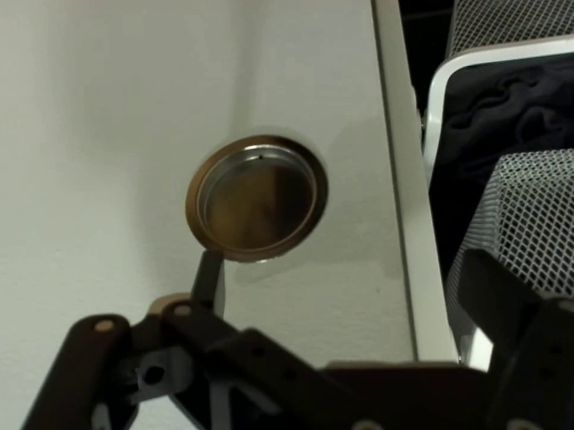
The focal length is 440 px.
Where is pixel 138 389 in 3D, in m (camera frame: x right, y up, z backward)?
(-0.039, -0.045, -0.112)

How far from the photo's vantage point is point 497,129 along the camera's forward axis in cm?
43.1

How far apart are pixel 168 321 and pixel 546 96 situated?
1.388ft

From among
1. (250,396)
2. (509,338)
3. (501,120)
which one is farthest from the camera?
(501,120)

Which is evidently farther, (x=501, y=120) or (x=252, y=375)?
(x=501, y=120)

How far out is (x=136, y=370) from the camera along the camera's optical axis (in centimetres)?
10.9

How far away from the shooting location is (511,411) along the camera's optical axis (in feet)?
0.246

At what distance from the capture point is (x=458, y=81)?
379 millimetres

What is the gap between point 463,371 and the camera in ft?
0.316

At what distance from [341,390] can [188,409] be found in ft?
0.164

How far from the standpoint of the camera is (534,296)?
0.130m

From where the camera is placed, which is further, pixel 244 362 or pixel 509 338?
pixel 509 338

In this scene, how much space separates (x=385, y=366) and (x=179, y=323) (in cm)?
5.0

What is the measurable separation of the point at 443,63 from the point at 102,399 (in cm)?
34.4

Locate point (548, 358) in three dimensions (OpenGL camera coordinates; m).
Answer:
(0.053, -0.029, -0.092)

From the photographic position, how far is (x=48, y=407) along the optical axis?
80mm

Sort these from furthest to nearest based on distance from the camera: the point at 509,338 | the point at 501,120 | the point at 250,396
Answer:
1. the point at 501,120
2. the point at 509,338
3. the point at 250,396

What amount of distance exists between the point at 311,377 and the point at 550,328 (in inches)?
2.31

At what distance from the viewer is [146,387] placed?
11.2 centimetres

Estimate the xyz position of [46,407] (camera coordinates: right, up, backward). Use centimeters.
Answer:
(-4.6, -3.6, -8.0)

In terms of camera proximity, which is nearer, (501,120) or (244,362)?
(244,362)

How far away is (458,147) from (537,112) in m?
0.071

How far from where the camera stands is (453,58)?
1.136ft
